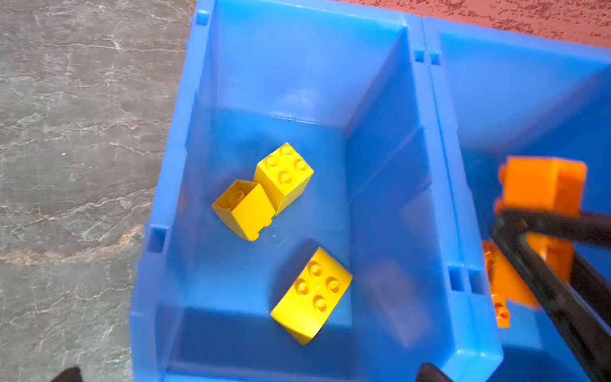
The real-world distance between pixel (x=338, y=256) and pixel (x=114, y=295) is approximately 17.6 centimeters.
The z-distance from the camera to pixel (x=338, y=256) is 28.3 centimeters.
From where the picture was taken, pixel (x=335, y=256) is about 28.2 centimeters away.
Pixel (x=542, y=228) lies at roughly 16.8 centimeters from the camera.
